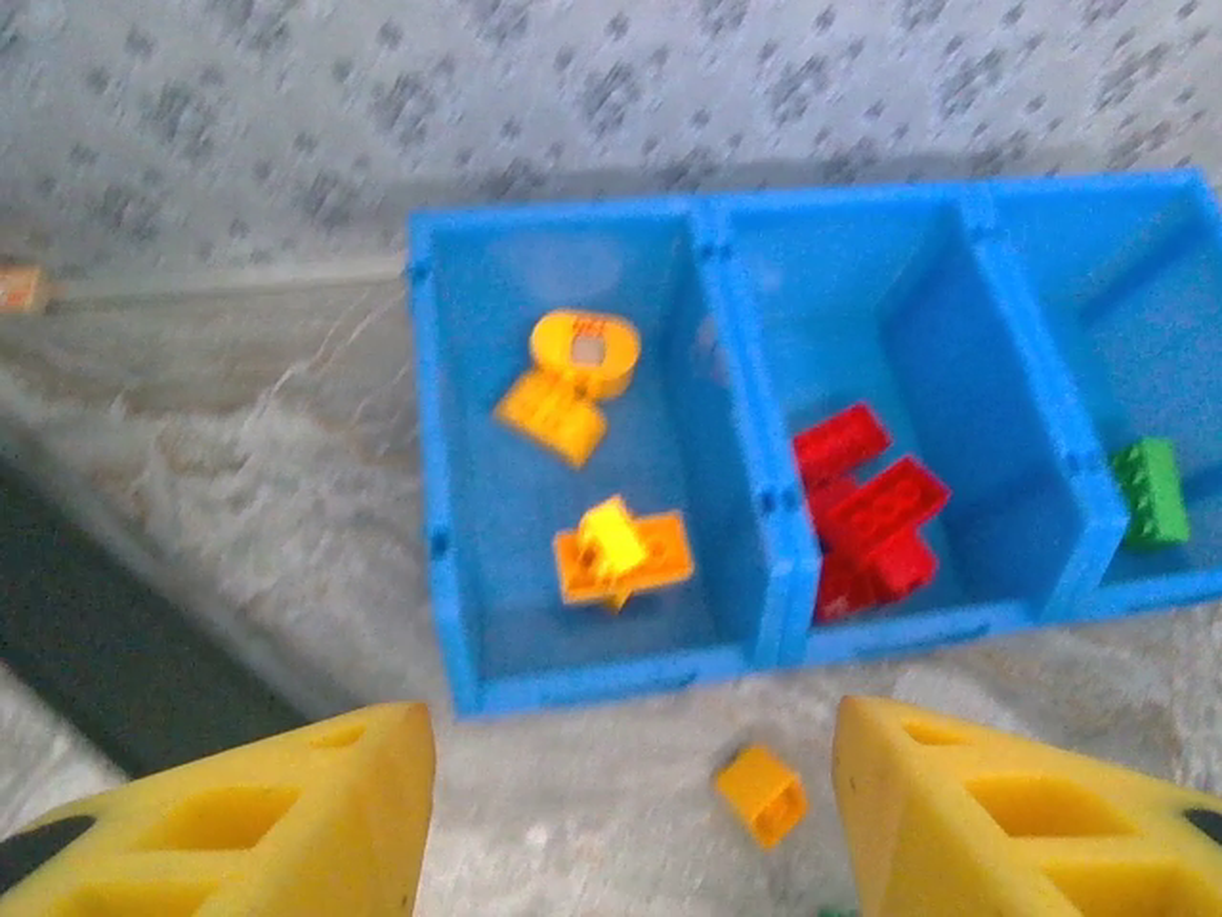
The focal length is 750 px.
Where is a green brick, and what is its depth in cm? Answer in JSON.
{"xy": [1142, 469], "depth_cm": 44.9}
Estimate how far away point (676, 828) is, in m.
0.378
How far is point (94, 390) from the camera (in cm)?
43.8
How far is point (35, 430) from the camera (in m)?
0.425
